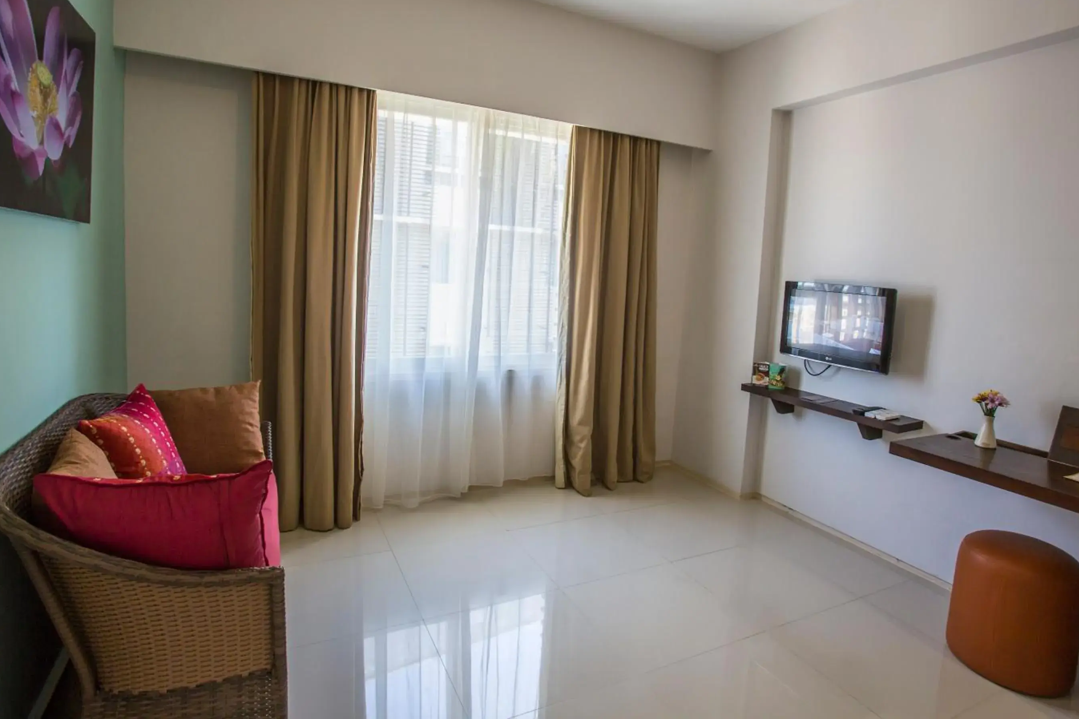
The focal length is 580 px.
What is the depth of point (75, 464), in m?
1.483
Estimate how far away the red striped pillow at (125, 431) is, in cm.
171.5
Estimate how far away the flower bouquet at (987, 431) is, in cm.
236.1
